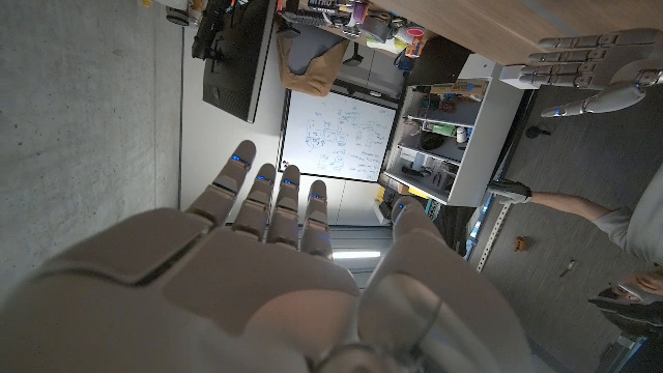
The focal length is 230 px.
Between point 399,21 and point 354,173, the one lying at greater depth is point 354,173.
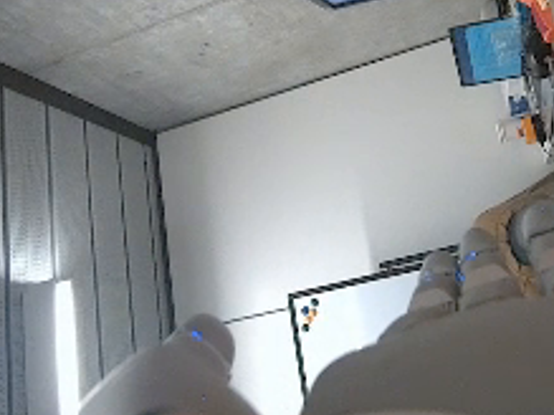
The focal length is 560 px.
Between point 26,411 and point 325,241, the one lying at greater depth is point 325,241.
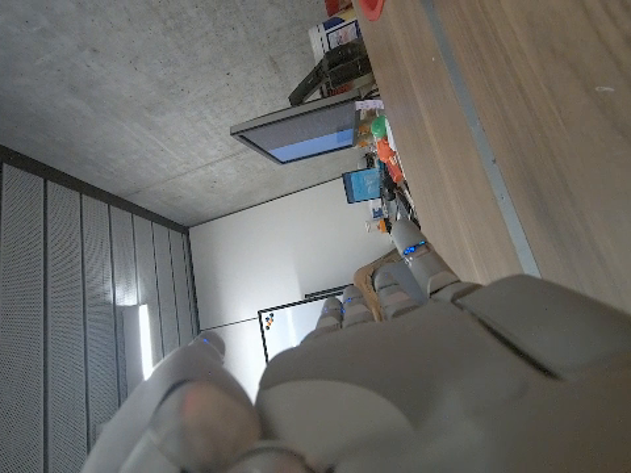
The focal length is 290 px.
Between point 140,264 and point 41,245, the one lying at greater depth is point 140,264.
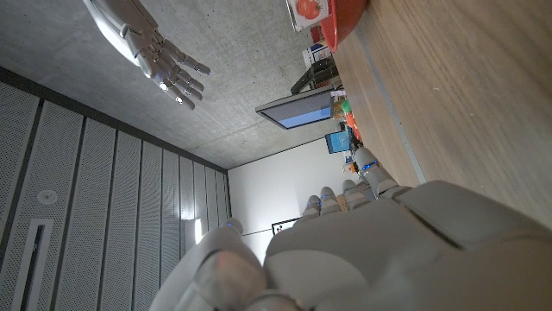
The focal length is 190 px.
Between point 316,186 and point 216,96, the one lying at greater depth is point 316,186.
